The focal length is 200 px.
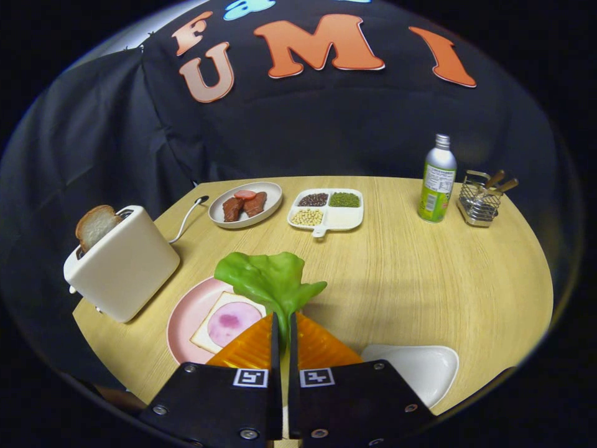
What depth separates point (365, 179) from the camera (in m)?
0.55

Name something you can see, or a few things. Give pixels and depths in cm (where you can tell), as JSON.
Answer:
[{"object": "green bottle", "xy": [436, 180], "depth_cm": 28.7}, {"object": "white toaster", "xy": [124, 267], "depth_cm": 24.4}, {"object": "bare white tray", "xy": [423, 367]}, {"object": "leafy greens", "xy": [267, 280], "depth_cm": 15.1}, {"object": "pink plate", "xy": [186, 315], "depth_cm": 24.2}, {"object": "wooden table", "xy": [428, 280], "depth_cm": 25.1}]

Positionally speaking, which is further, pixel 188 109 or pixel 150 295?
pixel 188 109

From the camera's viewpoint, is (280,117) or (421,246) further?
(280,117)

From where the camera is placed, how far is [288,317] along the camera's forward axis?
0.13m

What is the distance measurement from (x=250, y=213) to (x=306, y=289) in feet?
1.15

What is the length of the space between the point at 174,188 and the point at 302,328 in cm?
111.0

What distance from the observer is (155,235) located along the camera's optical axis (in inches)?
12.15

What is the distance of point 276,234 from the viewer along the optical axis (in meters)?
0.41

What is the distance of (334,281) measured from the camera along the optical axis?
290 millimetres

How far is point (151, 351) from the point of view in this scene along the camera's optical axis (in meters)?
0.20

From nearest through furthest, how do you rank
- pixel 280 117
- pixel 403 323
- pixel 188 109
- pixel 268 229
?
pixel 403 323
pixel 268 229
pixel 280 117
pixel 188 109

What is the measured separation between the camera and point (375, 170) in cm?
61.6

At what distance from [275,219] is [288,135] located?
0.40 meters

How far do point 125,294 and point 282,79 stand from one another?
0.77 m

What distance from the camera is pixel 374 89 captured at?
43.4 centimetres

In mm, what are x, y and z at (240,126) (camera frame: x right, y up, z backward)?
(-219, 445, -700)

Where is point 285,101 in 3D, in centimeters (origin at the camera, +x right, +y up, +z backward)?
(-3.4, 46.5, -56.1)
